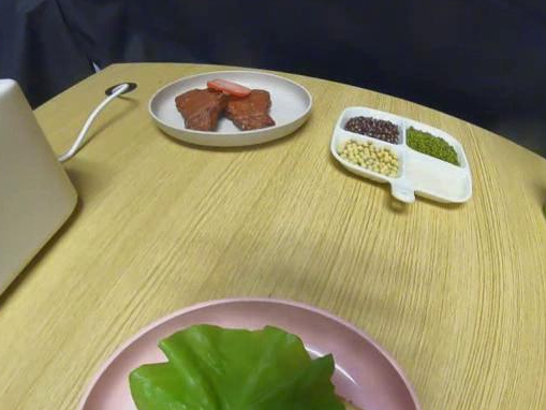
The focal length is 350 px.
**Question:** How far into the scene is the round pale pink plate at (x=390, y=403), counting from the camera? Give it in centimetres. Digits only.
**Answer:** 17.2

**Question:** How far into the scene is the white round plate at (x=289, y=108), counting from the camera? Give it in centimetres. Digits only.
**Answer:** 46.7

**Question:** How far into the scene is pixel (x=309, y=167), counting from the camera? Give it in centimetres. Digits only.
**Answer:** 37.5

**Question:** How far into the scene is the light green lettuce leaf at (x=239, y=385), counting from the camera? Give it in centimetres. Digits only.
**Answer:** 14.3

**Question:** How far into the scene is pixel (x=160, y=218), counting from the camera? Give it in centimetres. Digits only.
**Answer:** 31.0

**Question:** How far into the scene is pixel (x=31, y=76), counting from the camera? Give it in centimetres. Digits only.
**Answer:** 79.6

